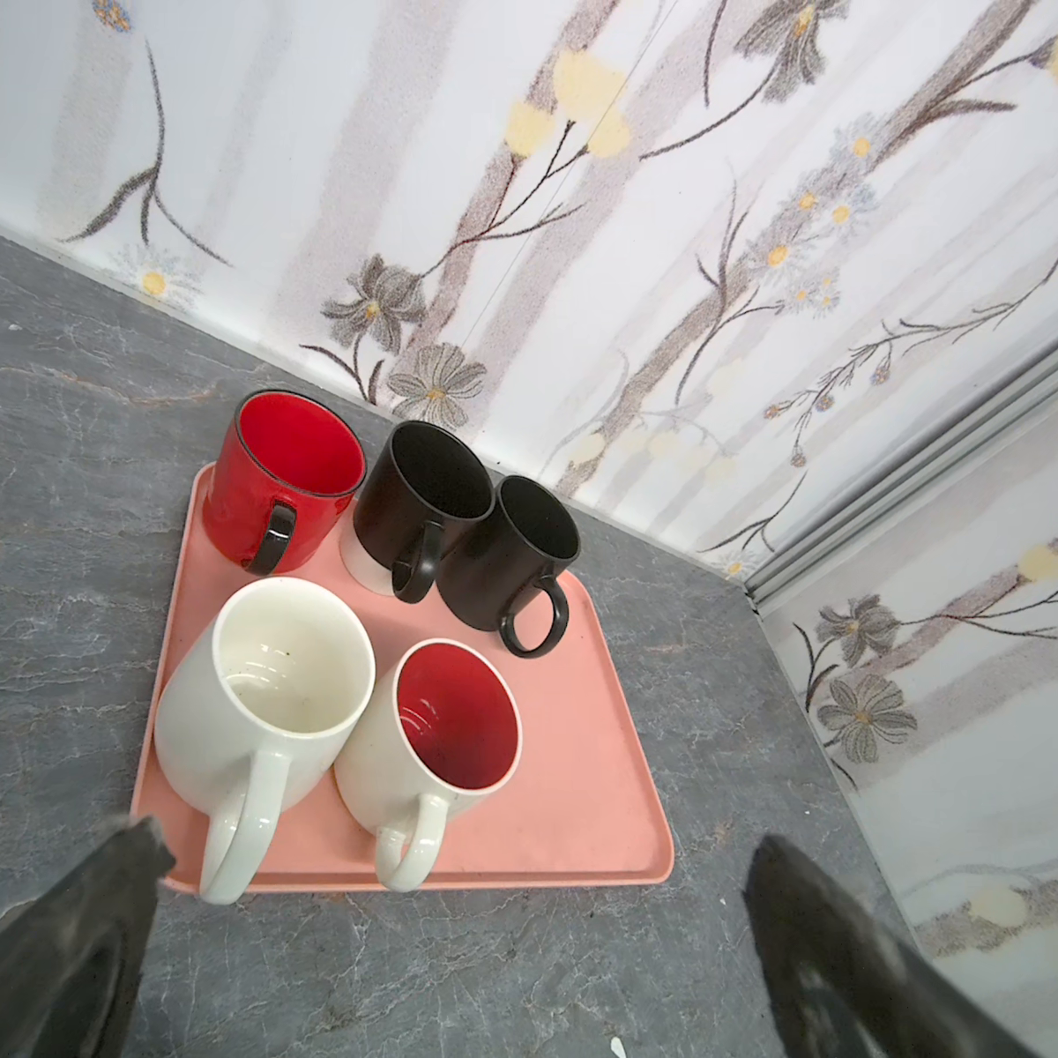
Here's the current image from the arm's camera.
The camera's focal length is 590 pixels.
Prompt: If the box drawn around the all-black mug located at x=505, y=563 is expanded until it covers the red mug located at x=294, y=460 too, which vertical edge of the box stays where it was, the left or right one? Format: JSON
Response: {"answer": "right"}

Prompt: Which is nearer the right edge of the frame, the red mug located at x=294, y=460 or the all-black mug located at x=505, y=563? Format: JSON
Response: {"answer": "the all-black mug"}

